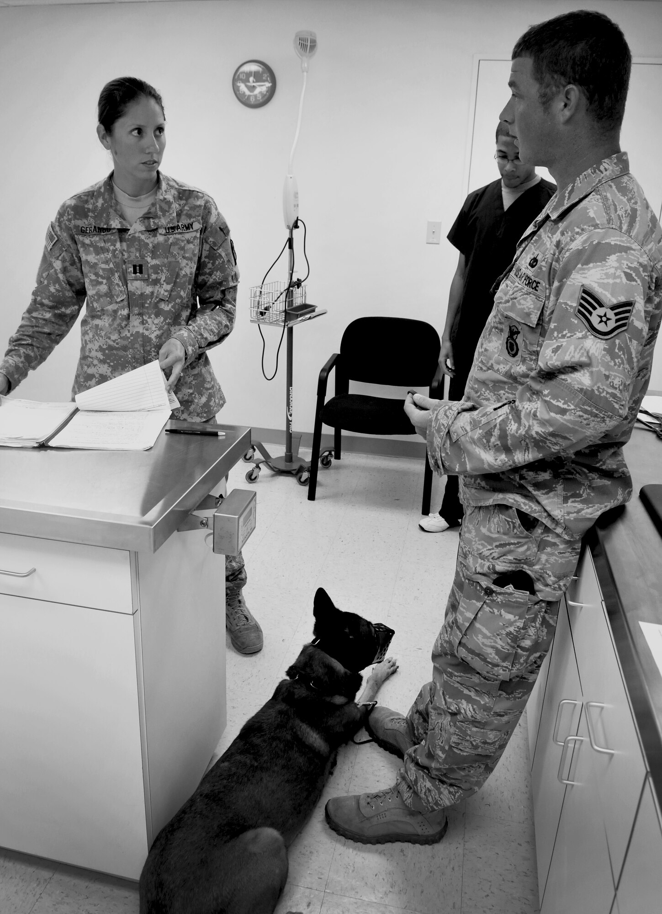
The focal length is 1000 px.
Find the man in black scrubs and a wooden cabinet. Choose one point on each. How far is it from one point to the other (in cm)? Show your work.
Man in black scrubs: pixel (477, 275), depth: about 356.4 cm
Wooden cabinet: pixel (554, 741), depth: about 231.2 cm
Difference in the image plane: about 130.2 cm
Depth difference = 356.4 - 231.2 = 125.2 cm
Total distance = sqrt(difference in the image plane^2 + depth difference^2) = sqrt(130.2^2 + 125.2^2) = 180.6 cm
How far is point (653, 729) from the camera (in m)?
1.829
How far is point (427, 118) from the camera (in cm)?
420.9
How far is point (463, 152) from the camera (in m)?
4.207
